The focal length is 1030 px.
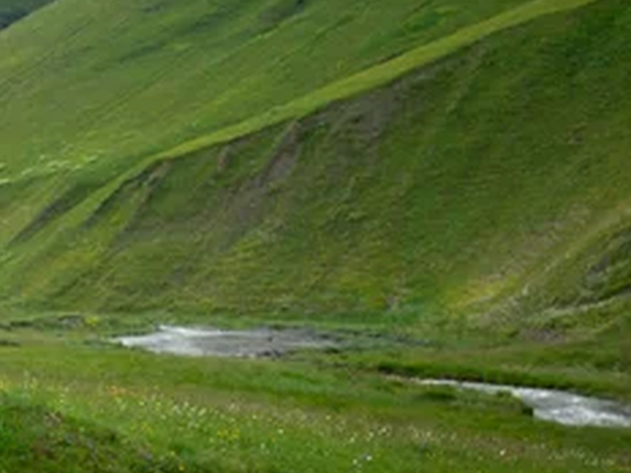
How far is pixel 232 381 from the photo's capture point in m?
44.9

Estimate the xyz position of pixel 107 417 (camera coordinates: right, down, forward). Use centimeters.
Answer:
(-484, 421, 2370)

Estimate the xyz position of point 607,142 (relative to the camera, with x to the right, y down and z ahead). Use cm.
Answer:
(2043, -679, 7795)

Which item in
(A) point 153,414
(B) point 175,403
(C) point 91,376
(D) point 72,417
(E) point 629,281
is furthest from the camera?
(E) point 629,281

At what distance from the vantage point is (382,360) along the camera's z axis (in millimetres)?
55361

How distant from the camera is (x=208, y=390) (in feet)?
139

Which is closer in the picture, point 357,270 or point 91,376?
point 91,376

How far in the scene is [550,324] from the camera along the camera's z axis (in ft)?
205

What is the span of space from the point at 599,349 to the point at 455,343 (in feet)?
30.8

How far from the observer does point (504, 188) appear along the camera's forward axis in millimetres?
79604

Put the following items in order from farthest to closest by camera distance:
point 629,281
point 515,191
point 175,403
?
point 515,191 → point 629,281 → point 175,403

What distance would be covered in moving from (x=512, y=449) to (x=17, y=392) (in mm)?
14129

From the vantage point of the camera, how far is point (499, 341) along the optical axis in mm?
61951

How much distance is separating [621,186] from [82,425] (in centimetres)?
5836

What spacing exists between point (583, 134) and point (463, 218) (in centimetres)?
1085

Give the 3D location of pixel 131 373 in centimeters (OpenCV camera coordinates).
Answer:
(-847, 634, 4707)

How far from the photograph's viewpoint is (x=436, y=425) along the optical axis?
121ft

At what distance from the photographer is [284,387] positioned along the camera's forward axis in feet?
146

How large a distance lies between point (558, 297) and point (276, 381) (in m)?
25.8

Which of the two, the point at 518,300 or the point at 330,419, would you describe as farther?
the point at 518,300

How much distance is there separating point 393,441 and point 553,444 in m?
9.80

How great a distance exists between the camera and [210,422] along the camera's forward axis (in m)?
26.0

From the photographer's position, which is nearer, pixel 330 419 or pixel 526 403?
pixel 330 419
